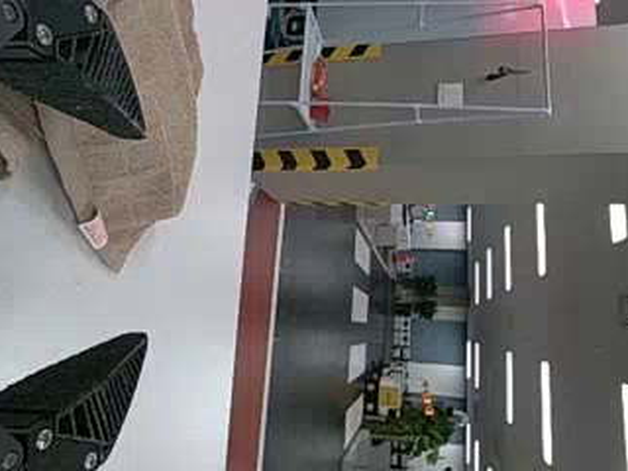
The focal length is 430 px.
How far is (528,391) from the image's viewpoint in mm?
6465

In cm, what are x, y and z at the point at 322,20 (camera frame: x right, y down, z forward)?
(5.1, -126.6, 249.2)

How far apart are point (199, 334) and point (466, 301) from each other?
551.61 inches

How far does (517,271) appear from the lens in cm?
764.6

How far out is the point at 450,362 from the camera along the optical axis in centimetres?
1329.3

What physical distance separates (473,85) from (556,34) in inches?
18.27

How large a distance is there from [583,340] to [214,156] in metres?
5.016

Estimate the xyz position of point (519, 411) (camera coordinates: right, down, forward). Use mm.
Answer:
(3407, 2921, 7073)

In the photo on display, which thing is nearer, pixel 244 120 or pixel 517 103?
pixel 244 120

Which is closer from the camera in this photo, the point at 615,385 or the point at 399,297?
the point at 615,385

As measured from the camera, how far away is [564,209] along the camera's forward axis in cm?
515.6

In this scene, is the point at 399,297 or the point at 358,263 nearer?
the point at 358,263

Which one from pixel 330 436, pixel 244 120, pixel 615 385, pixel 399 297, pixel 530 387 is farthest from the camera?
pixel 399 297

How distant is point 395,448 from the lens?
8.910 meters

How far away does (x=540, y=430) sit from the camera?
18.910 feet

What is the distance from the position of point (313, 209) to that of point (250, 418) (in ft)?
6.859

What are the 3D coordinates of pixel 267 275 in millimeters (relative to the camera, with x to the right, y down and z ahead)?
(-323, 281, 2984)

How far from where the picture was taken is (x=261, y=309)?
2.883m

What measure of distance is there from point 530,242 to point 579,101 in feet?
16.977

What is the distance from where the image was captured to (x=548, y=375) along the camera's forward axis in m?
5.515

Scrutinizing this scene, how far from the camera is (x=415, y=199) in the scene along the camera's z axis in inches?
109.37

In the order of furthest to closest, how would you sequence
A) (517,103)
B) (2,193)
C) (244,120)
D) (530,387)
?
1. (530,387)
2. (517,103)
3. (244,120)
4. (2,193)

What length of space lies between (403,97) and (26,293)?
2218mm
